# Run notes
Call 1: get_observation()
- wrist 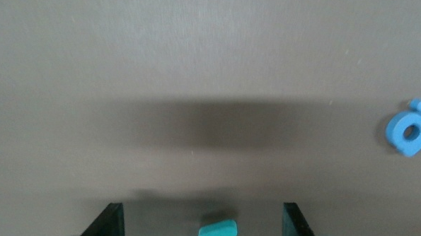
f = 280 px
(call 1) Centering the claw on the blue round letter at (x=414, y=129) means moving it 5.2 in to the right and 1.9 in up.
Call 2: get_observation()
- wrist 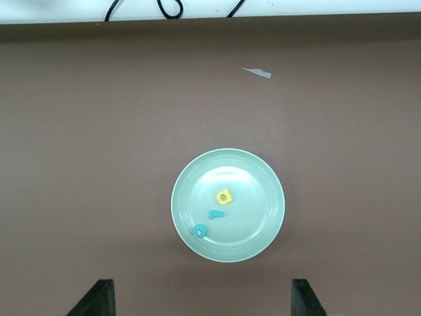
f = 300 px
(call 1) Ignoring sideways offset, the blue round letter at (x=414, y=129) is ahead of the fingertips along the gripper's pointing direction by 0.4 in.
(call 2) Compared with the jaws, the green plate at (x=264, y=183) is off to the right.
